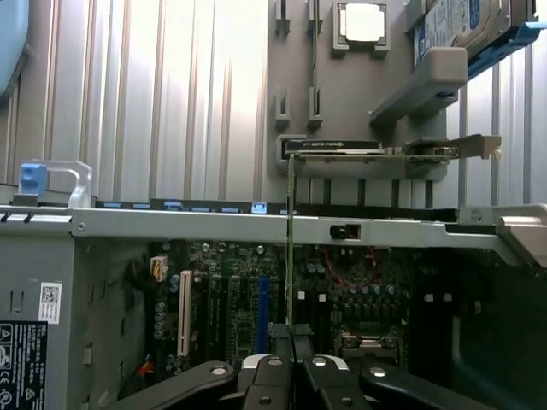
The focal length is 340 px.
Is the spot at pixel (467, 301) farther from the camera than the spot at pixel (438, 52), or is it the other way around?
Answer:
spot at pixel (467, 301)
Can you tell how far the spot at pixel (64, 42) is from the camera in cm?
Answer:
38.1
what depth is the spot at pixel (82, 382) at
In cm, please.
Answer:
23.1
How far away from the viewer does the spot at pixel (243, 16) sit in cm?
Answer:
39.0
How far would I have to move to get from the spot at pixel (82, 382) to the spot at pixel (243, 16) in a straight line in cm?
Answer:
39.2
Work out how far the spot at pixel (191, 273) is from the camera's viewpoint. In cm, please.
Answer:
35.3
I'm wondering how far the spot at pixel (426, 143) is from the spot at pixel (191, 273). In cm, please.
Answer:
28.4
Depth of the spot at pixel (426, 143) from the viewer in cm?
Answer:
35.5
